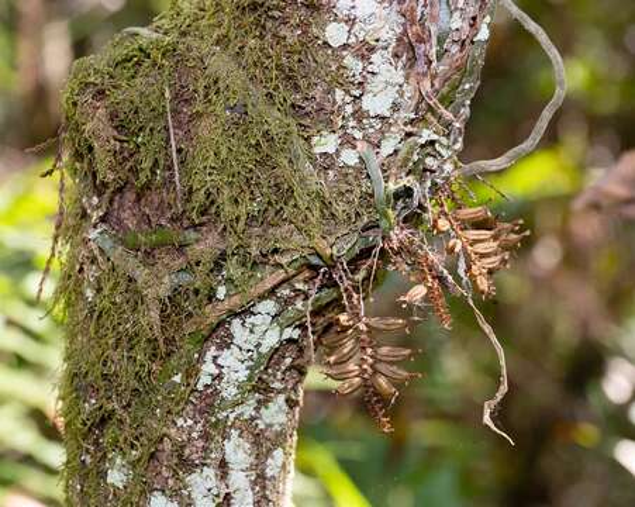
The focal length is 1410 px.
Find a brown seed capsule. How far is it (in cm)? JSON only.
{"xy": [386, 323], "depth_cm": 30.9}
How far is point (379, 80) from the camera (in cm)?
30.1
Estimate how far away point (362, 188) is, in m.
0.302
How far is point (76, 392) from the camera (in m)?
0.321
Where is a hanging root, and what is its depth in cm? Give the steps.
Pixel: (57, 221)
Edge pixels: (38, 302), (59, 141)
Apparent size = sqrt((59 - 38)**2 + (302 - 141)**2) = 162 px
Real size ~ 3.8 cm
Distance = focal length * real size / apparent size = 1410 * 3.8 / 162 = 33.1 cm
